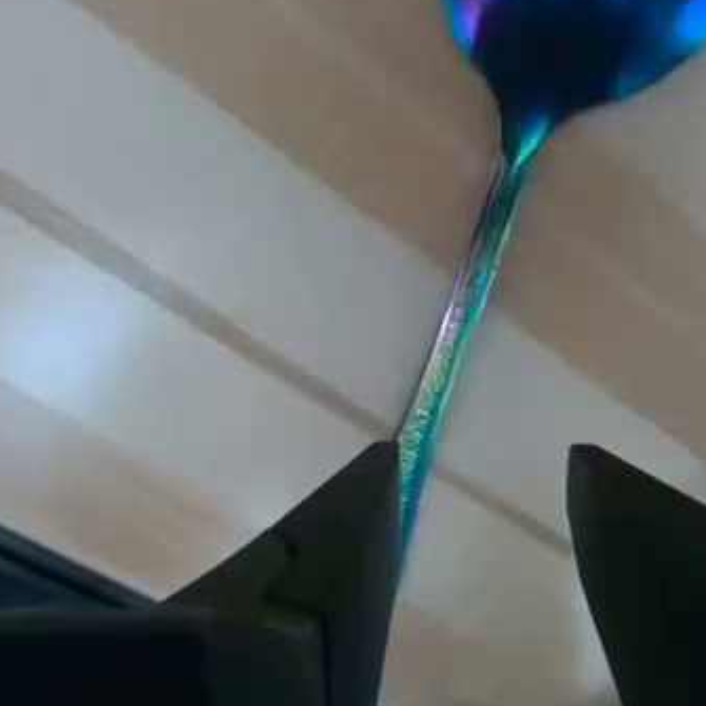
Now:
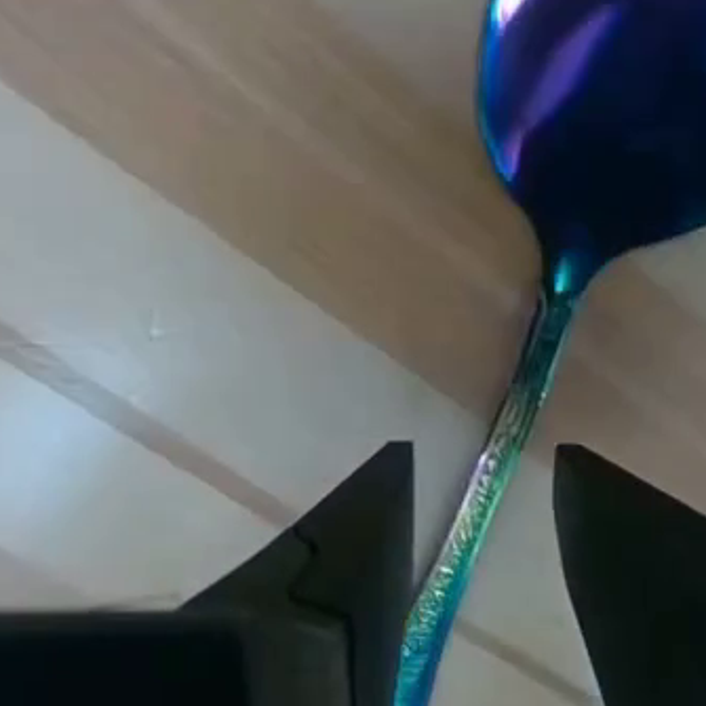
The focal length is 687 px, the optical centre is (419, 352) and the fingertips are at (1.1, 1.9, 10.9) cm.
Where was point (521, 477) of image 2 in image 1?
[487, 326]
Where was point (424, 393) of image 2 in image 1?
[398, 247]
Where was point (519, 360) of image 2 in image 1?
[480, 217]
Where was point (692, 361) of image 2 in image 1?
[635, 217]
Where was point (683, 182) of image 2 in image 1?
[620, 48]
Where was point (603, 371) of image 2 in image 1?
[557, 227]
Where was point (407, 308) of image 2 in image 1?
[383, 172]
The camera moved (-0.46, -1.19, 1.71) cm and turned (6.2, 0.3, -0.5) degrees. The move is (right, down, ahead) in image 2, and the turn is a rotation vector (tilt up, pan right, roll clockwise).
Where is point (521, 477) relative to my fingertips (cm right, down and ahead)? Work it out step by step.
In image 1: (487, 326)
Lens distortion: small
Corrected for the turn = (487, 326) rotated by (-6.2, -0.3, 0.5) degrees = (483, 401)
Shift in y = 401 − 477 = -76 px
Pixels from centre = 401 − 352 = 49 px
Depth = (focal length × move down − pixels from centre × move ahead) ÷ shift = (687 × (-1.19) − 49 × 1.71) ÷ (-76) = (-817.53 − 83.79) ÷ (-76) = -901.32 ÷ (-76) = 11.9 cm
Right of the camera = (x − centre x) × depth ÷ focal length = (521 − 419) × 11.9 ÷ 687 = 1.8 cm
Down from the camera = (y − centre y) × depth ÷ focal length = (477 − 352) × 11.9 ÷ 687 = 2.2 cm
From the fingertips = (right, down, depth) − fingertips = (1.8, 2.2, 11.9) − (1.1, 1.9, 10.9) = (0.7, 0.3, 1.0) cm
Is that point where the fingertips would close? maybe
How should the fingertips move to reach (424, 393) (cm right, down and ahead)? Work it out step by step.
In image 1: (398, 247)
Lens distortion: small
Corrected for the turn = (398, 247) rotated by (-6.2, -0.3, 0.5) degrees = (395, 322)
Shift in y = 322 − 393 = -71 px
Pixels from centre = 322 − 352 = -30 px
Depth = (focal length × move down − pixels from centre × move ahead) ÷ shift = (687 × (-1.19) − (-30) × 1.71) ÷ (-71) = (-817.53 − (-51.3)) ÷ (-71) = -766.23 ÷ (-71) = 10.8 cm
Right of the camera = (x − centre x) × depth ÷ focal length = (424 − 419) × 10.8 ÷ 687 = 0.1 cm
Down from the camera = (y − centre y) × depth ÷ focal length = (393 − 352) × 10.8 ÷ 687 = 0.6 cm
From the fingertips = (right, down, depth) − fingertips = (0.1, 0.6, 10.8) − (1.1, 1.9, 10.9) = (-1.0, -1.3, -0.1) cm
Is that point where the fingertips would close? maybe
